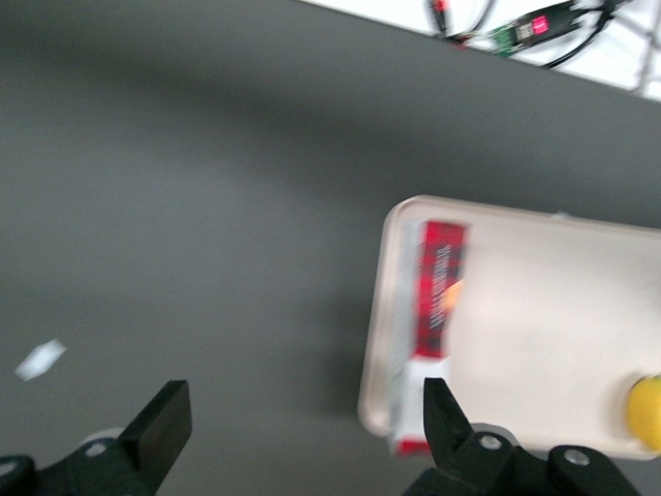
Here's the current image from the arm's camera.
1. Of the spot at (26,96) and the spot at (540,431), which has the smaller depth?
The spot at (26,96).
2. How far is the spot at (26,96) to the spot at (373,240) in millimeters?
387 mm.
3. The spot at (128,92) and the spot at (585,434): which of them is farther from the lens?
The spot at (585,434).
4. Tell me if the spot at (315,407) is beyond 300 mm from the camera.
Yes.
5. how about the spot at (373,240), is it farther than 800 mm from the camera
No.
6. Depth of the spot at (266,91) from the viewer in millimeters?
424 mm.
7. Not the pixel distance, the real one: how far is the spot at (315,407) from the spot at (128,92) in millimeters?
393 mm.
